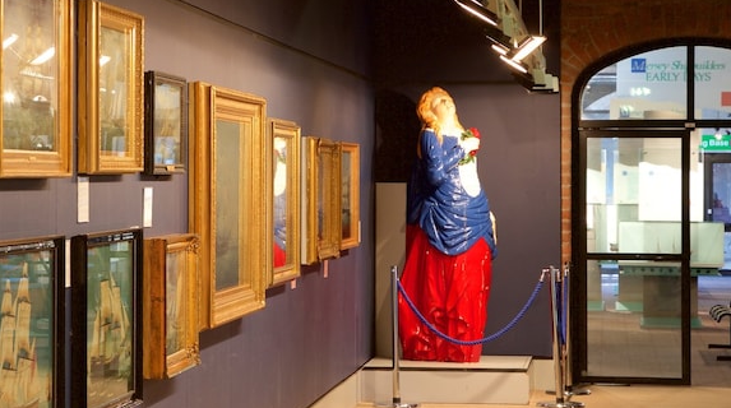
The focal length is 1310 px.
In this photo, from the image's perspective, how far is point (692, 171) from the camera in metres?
12.2

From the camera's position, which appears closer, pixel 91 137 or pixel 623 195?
pixel 91 137

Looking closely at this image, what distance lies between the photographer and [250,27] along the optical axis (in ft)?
23.5

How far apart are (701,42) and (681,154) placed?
1.02m

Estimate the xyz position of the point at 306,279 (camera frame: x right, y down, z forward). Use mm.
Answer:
(-397, 512, 8819)

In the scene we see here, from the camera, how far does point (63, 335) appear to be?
448cm

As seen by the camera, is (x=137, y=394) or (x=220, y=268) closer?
(x=137, y=394)

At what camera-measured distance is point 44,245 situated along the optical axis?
168 inches

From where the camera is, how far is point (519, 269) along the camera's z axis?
38.7 ft

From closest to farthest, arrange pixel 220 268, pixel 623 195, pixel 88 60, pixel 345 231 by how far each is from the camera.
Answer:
pixel 88 60 → pixel 220 268 → pixel 345 231 → pixel 623 195

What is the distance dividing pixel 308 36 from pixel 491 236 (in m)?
3.11

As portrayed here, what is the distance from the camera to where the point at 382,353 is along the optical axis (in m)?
11.4

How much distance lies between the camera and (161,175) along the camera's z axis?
18.5 feet

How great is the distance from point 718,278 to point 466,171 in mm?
3323

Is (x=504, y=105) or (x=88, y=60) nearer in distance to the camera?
(x=88, y=60)

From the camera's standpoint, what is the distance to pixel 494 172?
1185 centimetres

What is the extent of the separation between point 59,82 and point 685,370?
872 cm

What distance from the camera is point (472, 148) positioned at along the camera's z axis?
1093 cm

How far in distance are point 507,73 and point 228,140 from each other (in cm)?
560

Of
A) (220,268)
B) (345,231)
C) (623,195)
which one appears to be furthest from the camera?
(623,195)

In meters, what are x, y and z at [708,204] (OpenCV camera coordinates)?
(3.25, 0.01, 12.68)

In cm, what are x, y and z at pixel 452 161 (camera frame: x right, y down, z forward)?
(71, -35, 1085)

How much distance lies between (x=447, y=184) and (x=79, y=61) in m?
6.48
